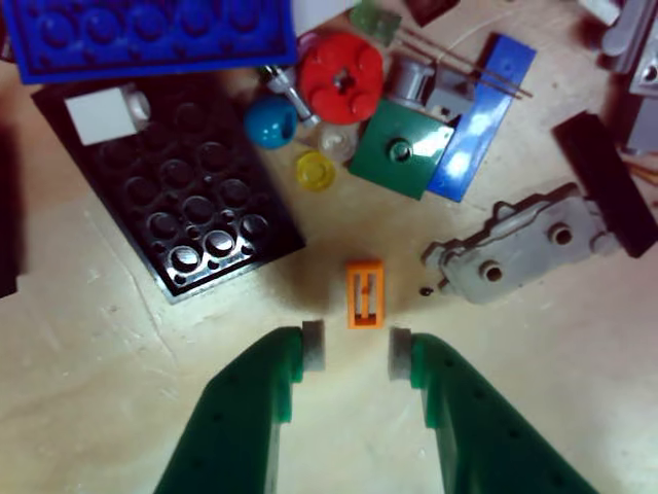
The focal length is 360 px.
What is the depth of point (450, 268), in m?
0.11
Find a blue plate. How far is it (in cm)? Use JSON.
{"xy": [144, 36], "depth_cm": 8.5}
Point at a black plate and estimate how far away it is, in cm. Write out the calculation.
Location: (175, 189)
Edges: (108, 211), (242, 120)
Size in the image = √((242 - 108)² + (211 - 120)²) = 162 px
Physical size ≈ 4.9 cm
Depth = focal length · physical size / size in the image = 360 · 4.9 / 162 = 10.9 cm
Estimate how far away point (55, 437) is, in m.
0.14
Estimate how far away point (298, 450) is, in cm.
14.0
